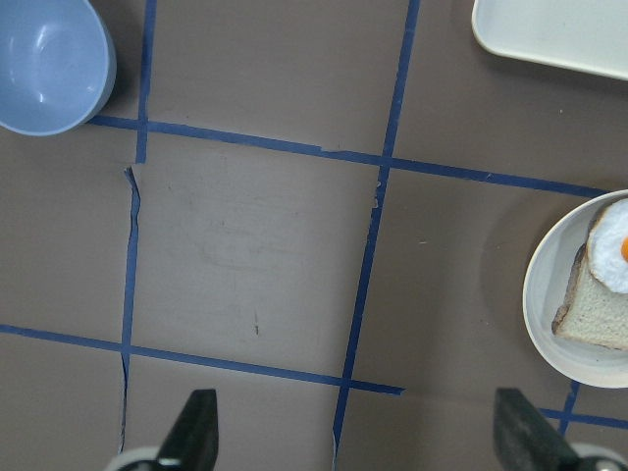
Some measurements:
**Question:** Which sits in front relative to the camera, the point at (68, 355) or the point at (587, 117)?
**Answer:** the point at (587, 117)

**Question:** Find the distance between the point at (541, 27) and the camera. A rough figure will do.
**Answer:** about 42 cm

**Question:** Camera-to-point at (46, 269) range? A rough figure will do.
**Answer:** about 48 cm

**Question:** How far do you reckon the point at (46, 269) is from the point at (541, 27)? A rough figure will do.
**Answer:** about 55 cm

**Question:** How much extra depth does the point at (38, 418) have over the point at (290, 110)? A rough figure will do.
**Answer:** about 8 cm

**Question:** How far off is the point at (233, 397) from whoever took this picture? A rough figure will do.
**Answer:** about 50 cm

